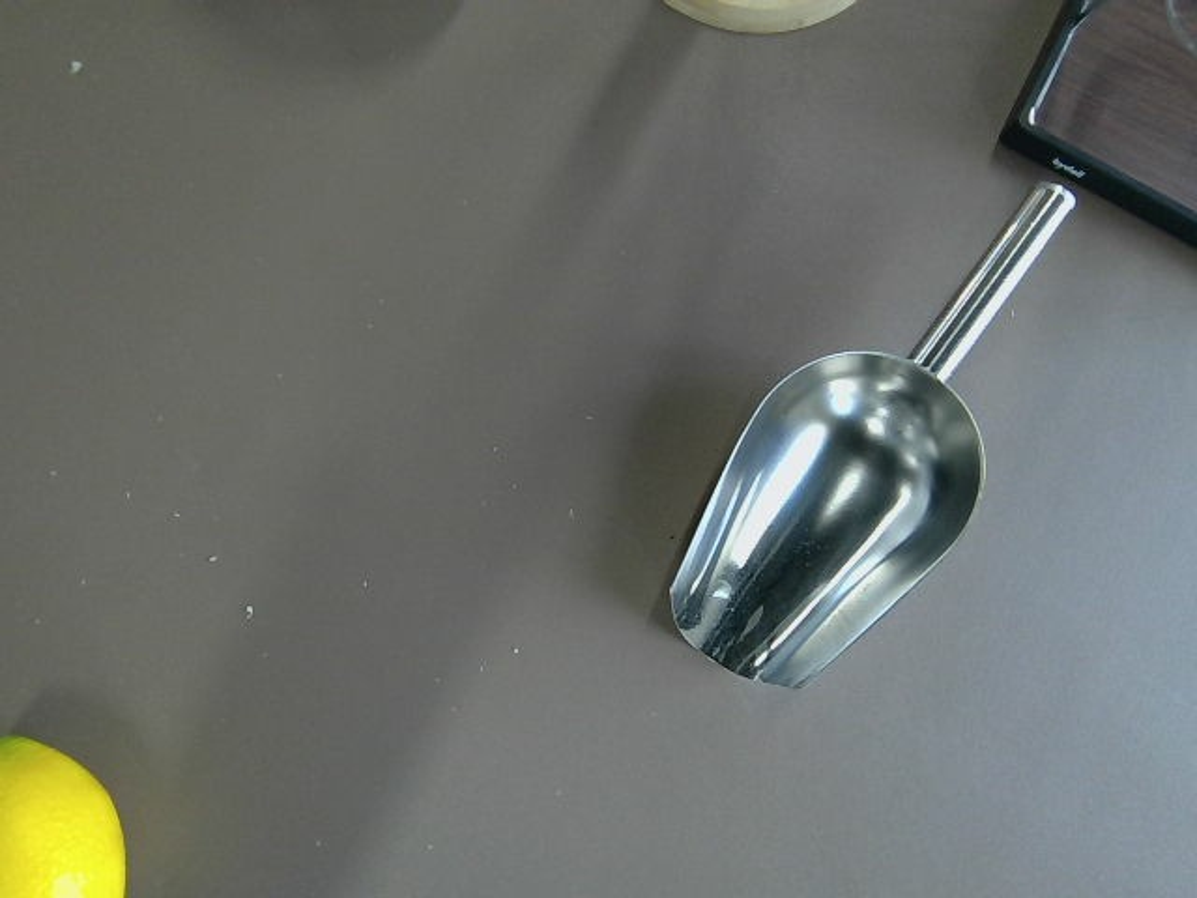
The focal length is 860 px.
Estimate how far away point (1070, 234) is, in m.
0.410
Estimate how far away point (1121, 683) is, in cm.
38.7
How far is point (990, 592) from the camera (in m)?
0.388
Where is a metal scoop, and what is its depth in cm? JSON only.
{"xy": [853, 476], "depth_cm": 37.2}
